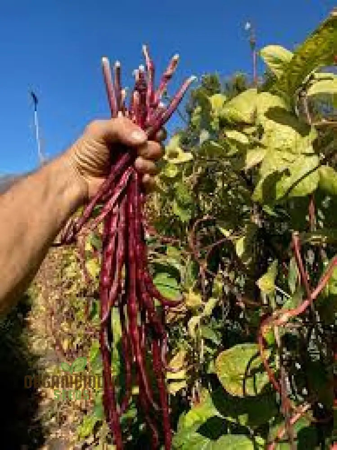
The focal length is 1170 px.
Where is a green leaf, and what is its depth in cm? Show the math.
Pixel: (241, 370)
Edges: (230, 348), (254, 395)
Size in the image = sqrt((254 - 230)^2 + (395 - 348)^2) = 53 px
Actual size ≈ 7.5 cm
Depth = focal length * actual size / size in the image = 1170 * 7.5 / 53 = 165.6 cm
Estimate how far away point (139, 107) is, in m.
1.756
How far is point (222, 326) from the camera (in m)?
2.238
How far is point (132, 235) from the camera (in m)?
1.617
